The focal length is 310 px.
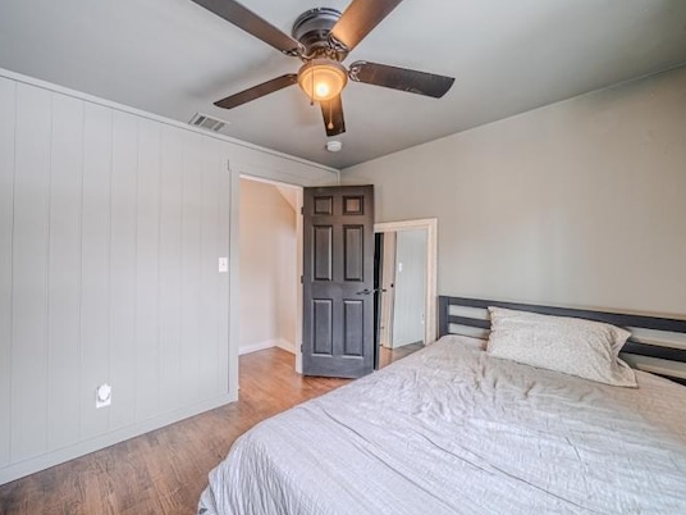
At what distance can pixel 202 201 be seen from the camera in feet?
8.37

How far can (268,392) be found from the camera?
9.77 feet

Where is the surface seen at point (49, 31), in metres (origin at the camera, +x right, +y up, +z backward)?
(-1.44, 1.11, -1.39)

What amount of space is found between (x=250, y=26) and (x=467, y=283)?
7.95 feet

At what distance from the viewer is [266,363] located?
3.75 m

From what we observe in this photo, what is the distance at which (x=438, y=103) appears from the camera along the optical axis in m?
2.24

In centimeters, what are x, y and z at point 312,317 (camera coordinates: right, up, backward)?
(-35, -64, -337)

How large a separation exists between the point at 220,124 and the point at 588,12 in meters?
2.33

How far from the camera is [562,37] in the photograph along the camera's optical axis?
1611mm

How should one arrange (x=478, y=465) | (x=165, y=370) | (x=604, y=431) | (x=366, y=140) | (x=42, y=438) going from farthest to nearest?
1. (x=366, y=140)
2. (x=165, y=370)
3. (x=42, y=438)
4. (x=604, y=431)
5. (x=478, y=465)

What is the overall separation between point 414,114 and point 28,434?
3365 millimetres

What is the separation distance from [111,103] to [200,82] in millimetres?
769

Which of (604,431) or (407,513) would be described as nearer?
(407,513)

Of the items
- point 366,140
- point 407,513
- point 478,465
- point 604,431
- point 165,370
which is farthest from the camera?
point 366,140

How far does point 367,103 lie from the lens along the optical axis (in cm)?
220

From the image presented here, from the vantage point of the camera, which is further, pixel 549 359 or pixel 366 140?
pixel 366 140

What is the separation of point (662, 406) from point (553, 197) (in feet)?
4.45

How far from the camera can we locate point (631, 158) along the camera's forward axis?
2.03 meters

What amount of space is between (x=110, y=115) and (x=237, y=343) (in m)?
2.08

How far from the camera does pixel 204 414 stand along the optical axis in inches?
100

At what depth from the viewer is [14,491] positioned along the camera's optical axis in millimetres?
1659

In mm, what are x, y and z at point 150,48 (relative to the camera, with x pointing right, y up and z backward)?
(-1024, 1108, -1541)
